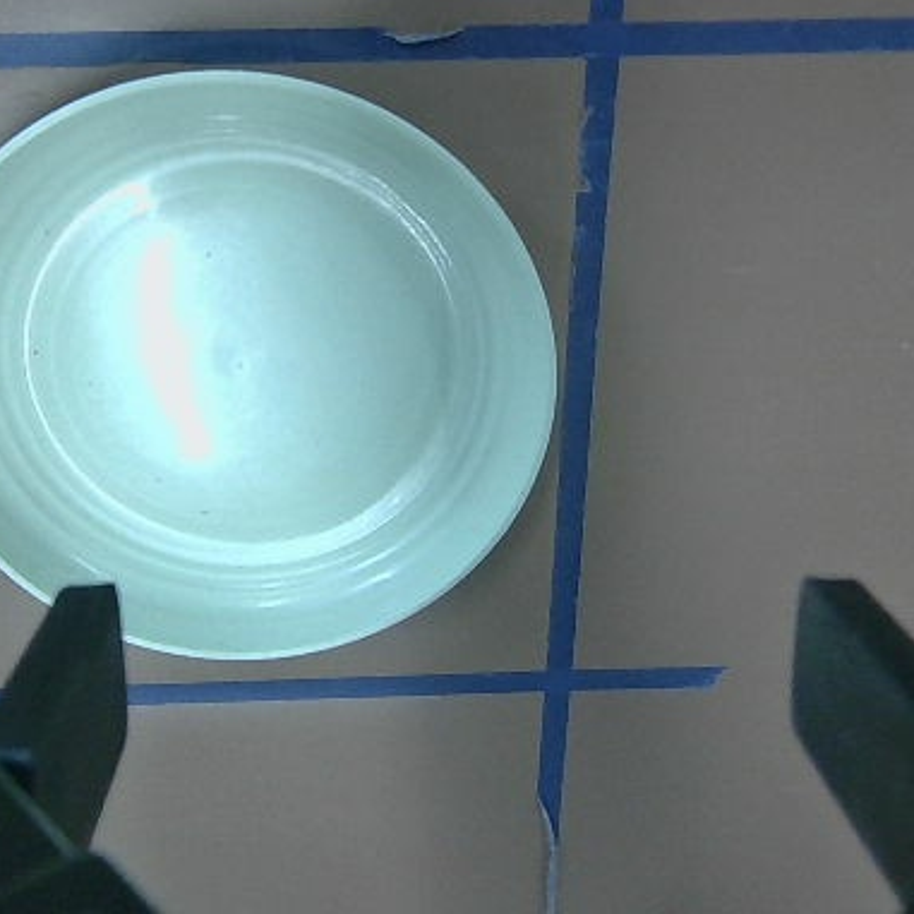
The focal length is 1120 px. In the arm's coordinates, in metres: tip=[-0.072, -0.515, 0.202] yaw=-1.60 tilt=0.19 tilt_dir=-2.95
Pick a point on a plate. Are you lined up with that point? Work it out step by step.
Plate: at (231, 337)
Spot straight below the gripper: (399, 221)
Offset right in the image ≈ -0.053 m
Offset up in the image ≈ -0.037 m
Image right, in the arm's axes = (cos(yaw), sin(yaw)) = (cos(-1.60), sin(-1.60)) = (-0.029, -1.000)
Image up, in the arm's axes = (-sin(yaw), cos(yaw)) = (1.000, -0.029)
Move = offset right · image right + offset up · image up = -0.053 · (-0.029, -1.000) + (-0.037) · (1.000, -0.029) = (-0.035, 0.054) m
New position = tip + move = (-0.072, -0.515) + (-0.035, 0.054) = (-0.107, -0.461) m
Length of the move = √((-0.035)² + 0.054²) = 0.064 m
Lined up (within 0.02 m)? 0.064 ≥ 0.02, so no
